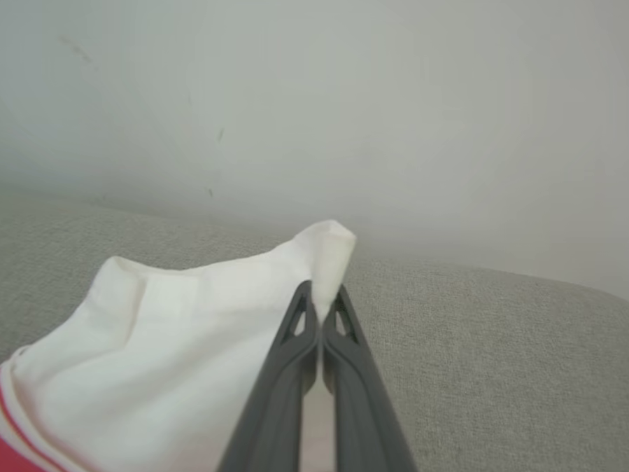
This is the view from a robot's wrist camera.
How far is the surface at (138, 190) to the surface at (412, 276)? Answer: The distance is about 43.7 centimeters.
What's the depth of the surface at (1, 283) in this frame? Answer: It's 23.4 centimeters away.
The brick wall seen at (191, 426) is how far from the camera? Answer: I don't see any brick wall in this image.
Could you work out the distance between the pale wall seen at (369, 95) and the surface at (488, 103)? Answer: 12.0 centimeters
